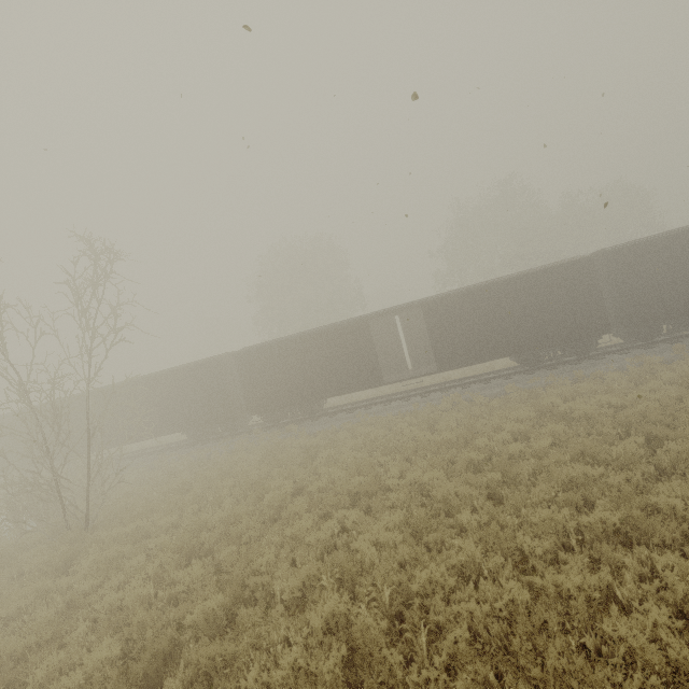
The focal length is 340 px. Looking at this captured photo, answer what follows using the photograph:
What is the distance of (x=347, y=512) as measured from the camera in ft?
27.2

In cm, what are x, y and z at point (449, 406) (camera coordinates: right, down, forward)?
(475, 280, 1558)

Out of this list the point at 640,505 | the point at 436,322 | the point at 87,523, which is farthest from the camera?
the point at 436,322

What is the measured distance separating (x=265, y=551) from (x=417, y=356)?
598 inches

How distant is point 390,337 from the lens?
69.1 ft

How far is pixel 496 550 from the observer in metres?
5.81

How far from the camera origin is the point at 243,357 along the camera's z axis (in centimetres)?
1934

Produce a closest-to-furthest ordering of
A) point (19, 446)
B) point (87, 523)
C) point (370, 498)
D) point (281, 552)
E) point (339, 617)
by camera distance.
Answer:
1. point (339, 617)
2. point (281, 552)
3. point (370, 498)
4. point (87, 523)
5. point (19, 446)

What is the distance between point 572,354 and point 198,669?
19818 millimetres

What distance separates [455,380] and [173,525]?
15.0m

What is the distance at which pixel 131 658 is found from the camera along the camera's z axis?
596 centimetres

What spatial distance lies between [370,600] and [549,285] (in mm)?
15598

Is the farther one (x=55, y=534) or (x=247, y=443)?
(x=247, y=443)

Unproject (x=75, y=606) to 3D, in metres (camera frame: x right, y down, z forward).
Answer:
(-5.79, 5.65, 7.43)

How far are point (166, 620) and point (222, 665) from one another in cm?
213

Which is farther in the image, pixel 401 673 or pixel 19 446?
pixel 19 446

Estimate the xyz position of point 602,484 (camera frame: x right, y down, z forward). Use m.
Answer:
(5.20, 2.83, 6.95)

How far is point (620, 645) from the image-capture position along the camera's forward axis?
3.86 meters

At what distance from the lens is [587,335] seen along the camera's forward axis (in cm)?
1595

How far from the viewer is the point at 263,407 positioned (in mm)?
19266

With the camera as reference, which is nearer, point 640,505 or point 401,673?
point 401,673

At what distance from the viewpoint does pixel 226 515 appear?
33.1 feet

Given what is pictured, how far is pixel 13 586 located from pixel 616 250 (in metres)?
24.7
